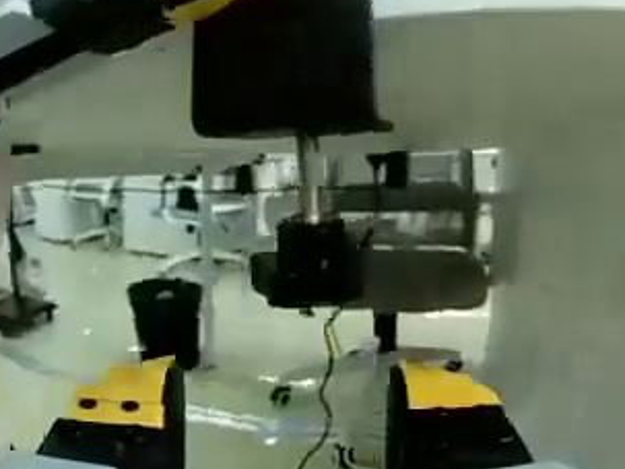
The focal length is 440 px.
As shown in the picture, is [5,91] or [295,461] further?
[295,461]

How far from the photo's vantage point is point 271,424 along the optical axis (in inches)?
44.18

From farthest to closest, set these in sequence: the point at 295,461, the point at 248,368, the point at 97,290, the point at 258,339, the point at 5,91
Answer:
the point at 97,290 > the point at 258,339 > the point at 248,368 > the point at 295,461 > the point at 5,91

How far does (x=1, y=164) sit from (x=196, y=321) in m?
1.042

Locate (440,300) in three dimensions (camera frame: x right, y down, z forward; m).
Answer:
(0.281, 0.153, 0.937)

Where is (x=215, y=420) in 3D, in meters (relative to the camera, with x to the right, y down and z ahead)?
(-0.263, 0.537, 1.143)

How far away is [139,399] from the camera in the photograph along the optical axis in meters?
0.083

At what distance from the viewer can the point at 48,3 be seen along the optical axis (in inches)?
2.34

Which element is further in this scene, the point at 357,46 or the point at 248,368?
the point at 248,368

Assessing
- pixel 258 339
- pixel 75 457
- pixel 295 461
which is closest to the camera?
pixel 75 457

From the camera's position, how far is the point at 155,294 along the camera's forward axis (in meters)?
1.463

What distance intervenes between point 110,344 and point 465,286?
139.4 centimetres

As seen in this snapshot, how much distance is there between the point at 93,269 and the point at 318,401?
2212mm

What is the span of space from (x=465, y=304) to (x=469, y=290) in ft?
0.184

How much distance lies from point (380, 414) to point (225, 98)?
3.757 ft

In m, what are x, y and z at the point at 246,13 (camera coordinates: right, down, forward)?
(-0.017, -0.056, 0.101)

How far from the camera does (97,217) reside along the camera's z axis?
11.609 ft

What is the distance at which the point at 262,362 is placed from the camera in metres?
1.533

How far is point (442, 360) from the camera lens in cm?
133.8

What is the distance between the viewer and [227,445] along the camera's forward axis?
1.023 meters

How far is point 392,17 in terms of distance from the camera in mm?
95

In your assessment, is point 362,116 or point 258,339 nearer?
point 362,116

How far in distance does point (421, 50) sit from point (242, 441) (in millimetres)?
1117
